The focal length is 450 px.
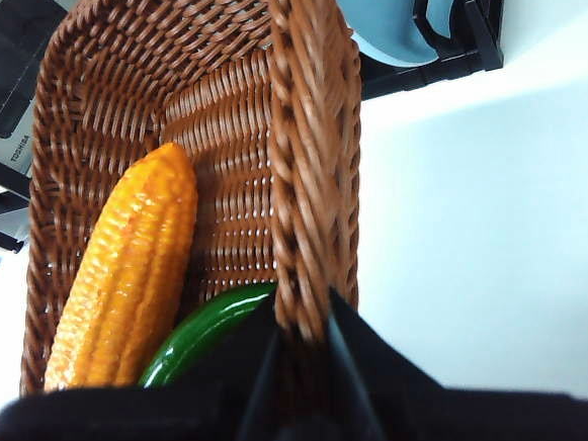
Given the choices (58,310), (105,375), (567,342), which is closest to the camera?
(105,375)

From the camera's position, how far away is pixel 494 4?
42.3 cm

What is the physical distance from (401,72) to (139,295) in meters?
0.368

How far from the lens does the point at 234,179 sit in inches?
8.74

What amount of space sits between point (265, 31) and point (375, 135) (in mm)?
278

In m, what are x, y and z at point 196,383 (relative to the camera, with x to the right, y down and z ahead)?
(-0.017, 0.028, 0.080)

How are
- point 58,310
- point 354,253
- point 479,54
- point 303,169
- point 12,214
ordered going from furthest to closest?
1. point 12,214
2. point 479,54
3. point 58,310
4. point 354,253
5. point 303,169

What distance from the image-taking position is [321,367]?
10.7 centimetres

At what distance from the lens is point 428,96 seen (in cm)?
45.6

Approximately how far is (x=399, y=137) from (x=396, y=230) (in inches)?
4.19

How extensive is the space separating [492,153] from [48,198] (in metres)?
0.331

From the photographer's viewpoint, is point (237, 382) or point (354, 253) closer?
point (237, 382)

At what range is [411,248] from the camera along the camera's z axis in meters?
0.387

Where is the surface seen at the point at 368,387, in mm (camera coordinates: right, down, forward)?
(13, 29, 80)

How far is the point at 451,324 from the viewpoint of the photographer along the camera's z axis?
1.107 ft

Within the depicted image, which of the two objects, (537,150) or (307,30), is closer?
(307,30)

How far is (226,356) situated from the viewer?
90 millimetres

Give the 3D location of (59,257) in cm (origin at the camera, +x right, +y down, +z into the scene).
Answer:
(-12.1, 1.9, 24.0)

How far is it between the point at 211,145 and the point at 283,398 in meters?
0.156

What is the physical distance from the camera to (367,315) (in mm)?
383

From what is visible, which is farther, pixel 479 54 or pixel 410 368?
pixel 479 54

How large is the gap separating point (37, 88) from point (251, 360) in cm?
22.3

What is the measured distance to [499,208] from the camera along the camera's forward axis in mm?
356
